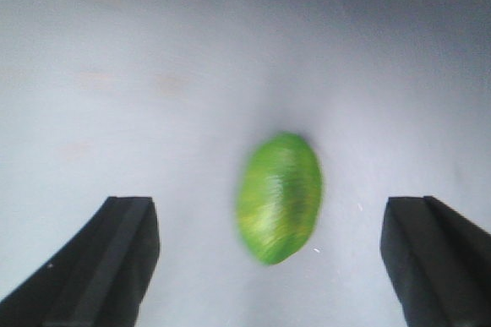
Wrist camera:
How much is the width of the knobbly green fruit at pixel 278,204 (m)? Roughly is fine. Something like 0.05 m.
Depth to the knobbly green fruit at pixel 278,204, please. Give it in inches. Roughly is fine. Maybe 11 in.
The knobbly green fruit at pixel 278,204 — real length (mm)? Looks like 87 mm.
